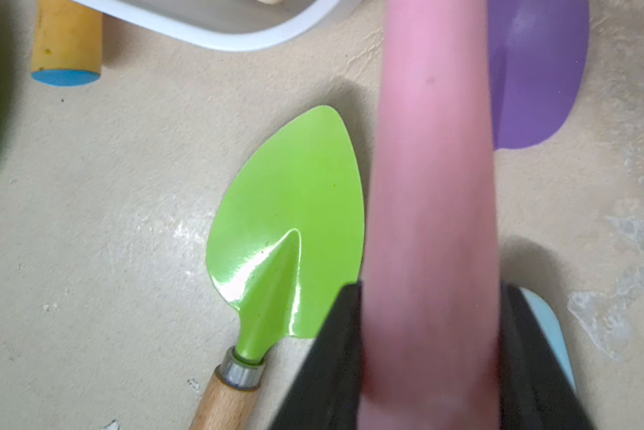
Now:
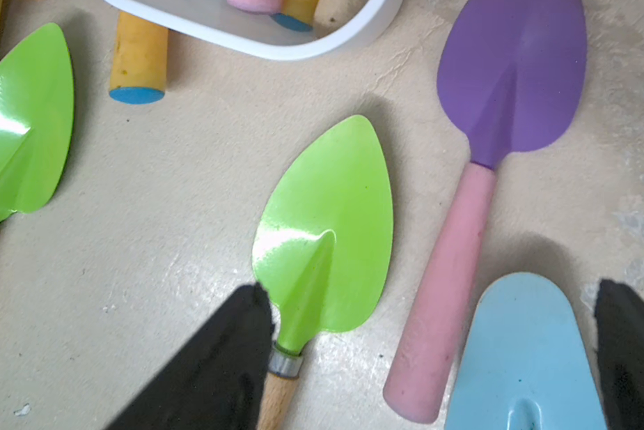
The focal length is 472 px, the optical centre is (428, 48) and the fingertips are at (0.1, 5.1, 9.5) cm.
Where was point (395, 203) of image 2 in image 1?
[367, 201]
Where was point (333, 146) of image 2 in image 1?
[297, 137]
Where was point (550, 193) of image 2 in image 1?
[539, 194]
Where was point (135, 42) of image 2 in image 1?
[60, 15]
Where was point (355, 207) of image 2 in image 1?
[322, 205]
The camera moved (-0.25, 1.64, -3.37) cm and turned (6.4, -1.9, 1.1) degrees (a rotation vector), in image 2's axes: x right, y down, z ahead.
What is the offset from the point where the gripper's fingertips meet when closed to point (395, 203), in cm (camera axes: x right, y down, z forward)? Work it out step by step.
In image 1: (367, 201)
Lens distortion: small
Without the rotation = (367, 201) rotated by (-6.4, 1.9, -1.1) degrees = (384, 262)
Shift in y = 262 - 203 = 59 px
Pixels from centre = 262 - 48 = 214 px
Depth = (focal length * move down - pixels from centre * move ahead) / shift = (472 * 1.64 - 214 * (-3.37)) / 59 = (774.08 - (-721.18)) / 59 = 1495.26 / 59 = 25.3 cm
Right of the camera: about -1.8 cm
Down from the camera: about 7.8 cm
Offset = (right, down, depth) - fingertips = (-1.8, 7.8, 25.3) - (0.1, 5.1, 9.5) = (-1.9, 2.7, 15.8) cm
Is that point where the fingertips would close? no
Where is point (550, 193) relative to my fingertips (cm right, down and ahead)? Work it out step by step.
In image 1: (539, 194)
Lens distortion: small
Without the rotation = (539, 194) rotated by (-6.4, 1.9, -1.1) degrees = (564, 253)
Shift in y = 253 - 193 = 60 px
Pixels from centre = 253 - 48 = 205 px
Depth = (focal length * move down - pixels from centre * move ahead) / shift = (472 * 1.64 - 205 * (-3.37)) / 60 = (774.08 - (-690.85)) / 60 = 1464.93 / 60 = 24.4 cm
Right of the camera: about 6.3 cm
Down from the camera: about 7.0 cm
Offset = (right, down, depth) - fingertips = (6.3, 7.0, 24.4) - (0.1, 5.1, 9.5) = (6.2, 1.9, 14.9) cm
Is that point where the fingertips would close? no
